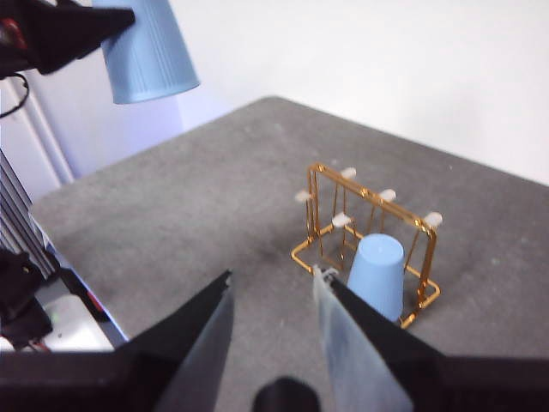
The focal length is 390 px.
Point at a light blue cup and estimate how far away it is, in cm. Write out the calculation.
Pixel: (376, 278)
Endpoints: (349, 276), (402, 277)
Size in the image = √((402 - 349)² + (277 - 276)²) = 53 px
Physical size ≈ 6.7 cm
Depth = focal length × physical size / size in the image = 390 × 6.7 / 53 = 49.3 cm
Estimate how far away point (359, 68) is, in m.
0.966
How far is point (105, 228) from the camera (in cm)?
77.5
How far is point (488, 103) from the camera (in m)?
0.798
